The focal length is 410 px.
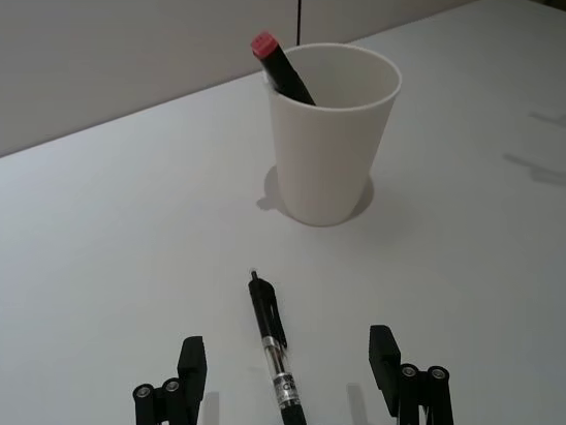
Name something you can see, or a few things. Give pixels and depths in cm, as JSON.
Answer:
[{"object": "red cap", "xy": [264, 44], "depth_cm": 21.7}]

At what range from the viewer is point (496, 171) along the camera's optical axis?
384mm

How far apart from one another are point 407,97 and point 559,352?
294 millimetres

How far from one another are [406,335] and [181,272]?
157mm

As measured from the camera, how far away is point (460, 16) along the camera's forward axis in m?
0.62

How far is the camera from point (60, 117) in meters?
0.39

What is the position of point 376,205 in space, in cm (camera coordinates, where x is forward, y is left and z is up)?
(34.2, -7.8, 0.6)

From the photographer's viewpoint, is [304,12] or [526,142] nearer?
[526,142]

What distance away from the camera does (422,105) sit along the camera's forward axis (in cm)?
45.0

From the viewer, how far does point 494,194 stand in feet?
1.19

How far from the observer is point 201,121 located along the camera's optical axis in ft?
1.35

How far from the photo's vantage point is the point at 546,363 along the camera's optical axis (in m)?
0.26

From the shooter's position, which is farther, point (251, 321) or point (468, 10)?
point (468, 10)

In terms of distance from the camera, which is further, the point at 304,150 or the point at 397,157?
the point at 397,157

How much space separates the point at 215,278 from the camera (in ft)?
0.93

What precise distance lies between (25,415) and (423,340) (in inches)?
9.35

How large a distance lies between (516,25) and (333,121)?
0.55 meters

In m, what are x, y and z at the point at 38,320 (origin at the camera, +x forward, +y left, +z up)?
(0.251, 0.154, -0.068)
